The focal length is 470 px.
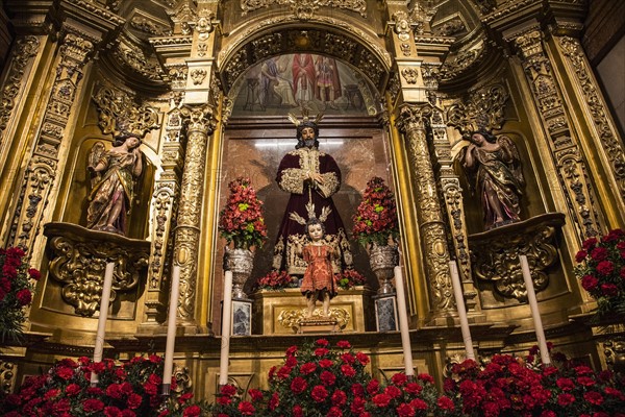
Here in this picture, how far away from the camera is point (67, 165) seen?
6.45 m

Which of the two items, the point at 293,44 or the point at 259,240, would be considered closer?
the point at 259,240

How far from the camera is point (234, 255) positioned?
6574 millimetres

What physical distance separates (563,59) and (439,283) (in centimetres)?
388

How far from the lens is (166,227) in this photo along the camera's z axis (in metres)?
6.49

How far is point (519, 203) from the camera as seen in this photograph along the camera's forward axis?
6844 mm

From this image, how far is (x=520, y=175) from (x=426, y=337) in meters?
3.04

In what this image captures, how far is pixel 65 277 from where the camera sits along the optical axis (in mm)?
6004

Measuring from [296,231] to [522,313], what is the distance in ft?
11.5

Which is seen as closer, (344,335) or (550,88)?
(344,335)

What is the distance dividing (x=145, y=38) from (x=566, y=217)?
7663 mm

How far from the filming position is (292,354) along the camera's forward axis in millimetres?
3822

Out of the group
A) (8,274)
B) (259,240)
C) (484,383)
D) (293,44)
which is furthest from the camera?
(293,44)

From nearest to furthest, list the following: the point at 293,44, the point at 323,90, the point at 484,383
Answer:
the point at 484,383 < the point at 293,44 < the point at 323,90

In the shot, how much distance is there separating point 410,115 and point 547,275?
117 inches

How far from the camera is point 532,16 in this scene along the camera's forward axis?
729cm

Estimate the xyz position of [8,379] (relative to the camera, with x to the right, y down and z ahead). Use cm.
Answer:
(-314, 177, 483)

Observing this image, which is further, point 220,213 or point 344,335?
point 220,213

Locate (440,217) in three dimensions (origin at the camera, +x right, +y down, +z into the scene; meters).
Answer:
(1.75, 0.12, 6.39)

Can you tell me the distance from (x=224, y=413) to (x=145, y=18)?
7.79 m

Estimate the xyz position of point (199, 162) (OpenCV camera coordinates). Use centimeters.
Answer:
(-161, -66, 665)

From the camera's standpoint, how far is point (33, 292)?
197 inches

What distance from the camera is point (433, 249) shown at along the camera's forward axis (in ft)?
20.1
